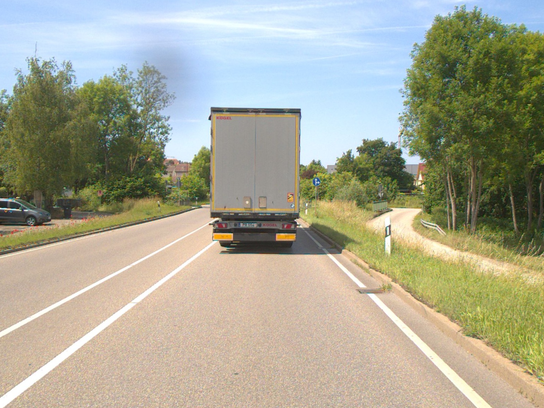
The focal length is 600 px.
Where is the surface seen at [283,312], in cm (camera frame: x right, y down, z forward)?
(16, 143, 833)

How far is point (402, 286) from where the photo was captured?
10124 mm

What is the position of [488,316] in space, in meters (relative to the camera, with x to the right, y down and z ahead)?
(2.41, 1.19, 6.69)

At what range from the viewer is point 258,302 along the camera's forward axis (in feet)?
29.9

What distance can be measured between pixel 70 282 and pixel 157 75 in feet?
213

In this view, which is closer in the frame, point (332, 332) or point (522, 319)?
point (522, 319)

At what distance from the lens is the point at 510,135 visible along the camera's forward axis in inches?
1315

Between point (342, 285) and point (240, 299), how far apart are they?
2.41 meters

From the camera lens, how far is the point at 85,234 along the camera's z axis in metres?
24.8

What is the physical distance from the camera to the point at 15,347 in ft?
20.7

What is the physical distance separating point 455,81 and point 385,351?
30352 mm

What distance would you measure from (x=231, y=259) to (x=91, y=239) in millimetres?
9340

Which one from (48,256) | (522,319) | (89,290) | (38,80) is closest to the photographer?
(522,319)

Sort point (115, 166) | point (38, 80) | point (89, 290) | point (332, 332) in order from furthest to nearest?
point (115, 166), point (38, 80), point (89, 290), point (332, 332)

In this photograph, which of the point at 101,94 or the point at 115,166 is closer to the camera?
the point at 101,94

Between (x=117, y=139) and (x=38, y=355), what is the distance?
201 ft

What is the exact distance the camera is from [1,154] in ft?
162

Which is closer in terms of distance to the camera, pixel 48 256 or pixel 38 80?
pixel 48 256

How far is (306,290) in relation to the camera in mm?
10496

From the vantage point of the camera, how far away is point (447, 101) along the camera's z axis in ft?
108

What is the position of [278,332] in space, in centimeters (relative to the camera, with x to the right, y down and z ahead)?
(8, 144, 709)

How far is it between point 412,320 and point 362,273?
5225 millimetres

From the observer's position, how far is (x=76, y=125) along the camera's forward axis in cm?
5294
